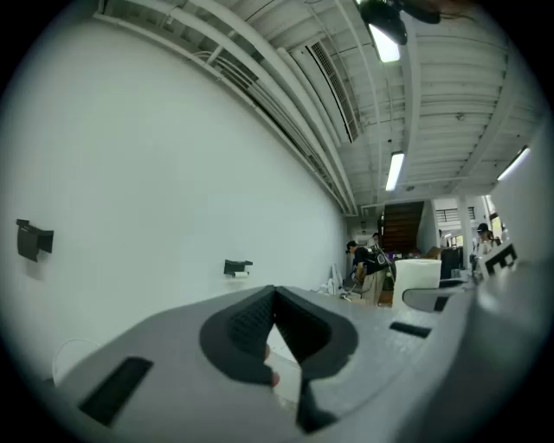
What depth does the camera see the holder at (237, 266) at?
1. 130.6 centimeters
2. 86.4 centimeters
2
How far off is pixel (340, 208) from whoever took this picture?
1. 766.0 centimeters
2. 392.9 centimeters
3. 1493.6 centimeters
2
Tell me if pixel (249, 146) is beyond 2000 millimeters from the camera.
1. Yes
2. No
2
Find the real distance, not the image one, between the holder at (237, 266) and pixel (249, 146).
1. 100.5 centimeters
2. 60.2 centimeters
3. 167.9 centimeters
1
